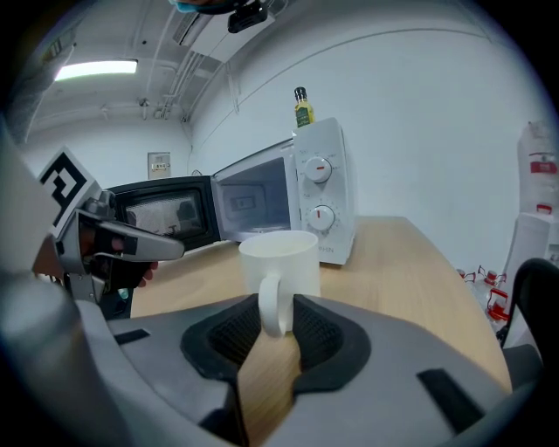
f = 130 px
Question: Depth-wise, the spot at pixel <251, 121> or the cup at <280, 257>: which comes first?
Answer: cup at <280, 257>

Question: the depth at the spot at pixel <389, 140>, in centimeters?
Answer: 54.8

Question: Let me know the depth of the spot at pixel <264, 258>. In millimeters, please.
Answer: 102

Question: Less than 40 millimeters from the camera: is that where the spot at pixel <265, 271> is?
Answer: no

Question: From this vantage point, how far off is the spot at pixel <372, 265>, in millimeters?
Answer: 206

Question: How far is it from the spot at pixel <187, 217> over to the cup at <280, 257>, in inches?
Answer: 16.1

